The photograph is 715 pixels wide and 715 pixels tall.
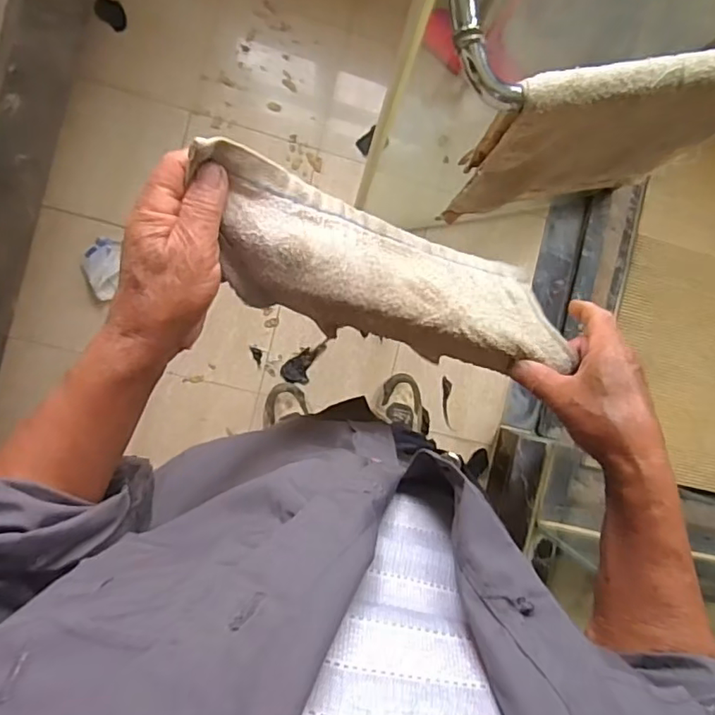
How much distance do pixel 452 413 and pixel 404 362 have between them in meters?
0.184

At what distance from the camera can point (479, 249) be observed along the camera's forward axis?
1.451 m

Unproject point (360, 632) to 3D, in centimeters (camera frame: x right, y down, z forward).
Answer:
(0.2, 11.3, 23.3)

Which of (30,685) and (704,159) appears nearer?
(30,685)

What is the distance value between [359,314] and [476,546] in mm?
246

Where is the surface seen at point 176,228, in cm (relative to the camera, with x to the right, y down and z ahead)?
(-12.0, -8.7, 39.1)

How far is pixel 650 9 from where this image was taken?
4.249ft

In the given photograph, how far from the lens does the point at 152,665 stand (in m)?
0.191

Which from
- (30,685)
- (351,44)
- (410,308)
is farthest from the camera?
(351,44)

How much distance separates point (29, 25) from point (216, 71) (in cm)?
72.0

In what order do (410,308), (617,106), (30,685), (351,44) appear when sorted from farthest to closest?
(351,44)
(617,106)
(410,308)
(30,685)

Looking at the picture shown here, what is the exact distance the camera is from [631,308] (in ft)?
4.995

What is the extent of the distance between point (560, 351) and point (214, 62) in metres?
1.340

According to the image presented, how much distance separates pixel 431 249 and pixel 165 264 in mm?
228

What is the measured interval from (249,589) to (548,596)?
0.406 feet

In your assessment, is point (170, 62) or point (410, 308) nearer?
point (410, 308)

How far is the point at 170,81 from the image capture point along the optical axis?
145.2 centimetres

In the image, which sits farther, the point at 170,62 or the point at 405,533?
the point at 170,62

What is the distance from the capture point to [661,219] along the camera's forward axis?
1.421m

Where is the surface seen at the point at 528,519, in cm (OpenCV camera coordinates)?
(40.5, 38.1, 130.3)

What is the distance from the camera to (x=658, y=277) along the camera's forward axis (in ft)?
4.861

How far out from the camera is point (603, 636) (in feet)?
1.347

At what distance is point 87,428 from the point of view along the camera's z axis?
382 mm
